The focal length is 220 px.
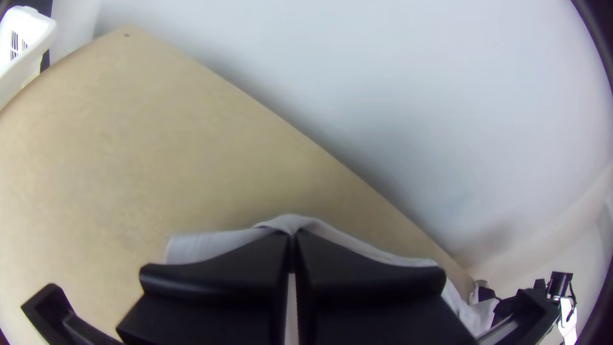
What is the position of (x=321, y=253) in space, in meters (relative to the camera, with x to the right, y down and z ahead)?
(0.009, 0.024, 0.065)

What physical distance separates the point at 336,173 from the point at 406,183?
0.369m

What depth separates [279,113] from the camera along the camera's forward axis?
47.7 cm

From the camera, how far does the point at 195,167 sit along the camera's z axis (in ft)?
0.507

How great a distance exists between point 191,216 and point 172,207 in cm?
1.5

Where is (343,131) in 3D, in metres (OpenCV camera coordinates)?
(0.115, -0.100, 0.471)

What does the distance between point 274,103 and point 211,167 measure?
33.6cm

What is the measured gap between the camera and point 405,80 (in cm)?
34.8

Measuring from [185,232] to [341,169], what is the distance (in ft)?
0.657

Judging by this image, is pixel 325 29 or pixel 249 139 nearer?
pixel 249 139

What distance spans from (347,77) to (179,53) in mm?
299

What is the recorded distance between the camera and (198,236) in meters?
0.126

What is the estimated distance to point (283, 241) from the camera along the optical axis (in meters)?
0.083

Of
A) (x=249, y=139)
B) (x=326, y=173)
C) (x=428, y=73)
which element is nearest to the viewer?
(x=249, y=139)

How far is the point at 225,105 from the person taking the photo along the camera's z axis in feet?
0.674

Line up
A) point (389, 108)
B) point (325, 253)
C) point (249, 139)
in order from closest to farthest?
1. point (325, 253)
2. point (249, 139)
3. point (389, 108)

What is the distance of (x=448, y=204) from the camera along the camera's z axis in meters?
0.539

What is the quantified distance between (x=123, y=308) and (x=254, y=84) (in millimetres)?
448

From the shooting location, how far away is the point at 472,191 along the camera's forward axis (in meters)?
0.480

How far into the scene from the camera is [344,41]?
0.329 m

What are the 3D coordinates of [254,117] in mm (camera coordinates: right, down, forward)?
(-38, -61, 221)

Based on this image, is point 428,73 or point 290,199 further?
point 428,73

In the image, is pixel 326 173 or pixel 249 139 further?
pixel 326 173
